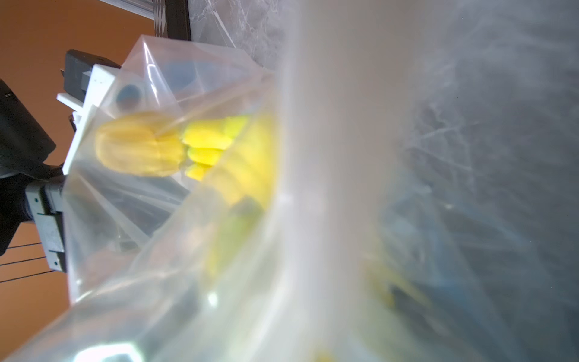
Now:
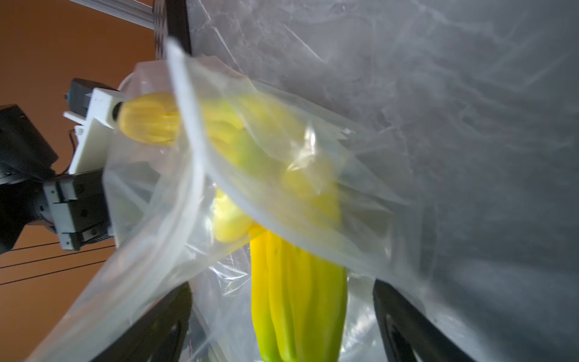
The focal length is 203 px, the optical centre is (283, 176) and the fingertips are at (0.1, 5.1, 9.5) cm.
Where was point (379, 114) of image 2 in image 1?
[427, 111]
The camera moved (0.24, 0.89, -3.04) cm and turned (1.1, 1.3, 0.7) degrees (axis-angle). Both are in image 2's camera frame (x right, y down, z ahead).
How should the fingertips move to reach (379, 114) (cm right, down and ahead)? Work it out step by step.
Same point in image 1: (427, 111)
Lens distortion: small
With the camera's turn undone = (427, 111) rotated by (-1.1, -1.3, -0.7) degrees = (419, 115)
Disparity in x = 419 − 379 = 40 px
Pixels from centre = 419 − 283 = 136 px
Depth = (focal length × move right − pixels from centre × move ahead) / disparity = (203 × 0.24 − 136 × (-3.04)) / 40 = (48.72 − (-413.44)) / 40 = 462.16 / 40 = 11.6 cm
Right of the camera ≈ 5.5 cm
Down from the camera ≈ -3.3 cm
Offset = (right, down, depth) − fingertips = (5.5, -3.3, 11.6) − (0.1, 5.1, 9.5) = (5.4, -8.4, 2.1) cm
Is that point where the fingertips would close? no
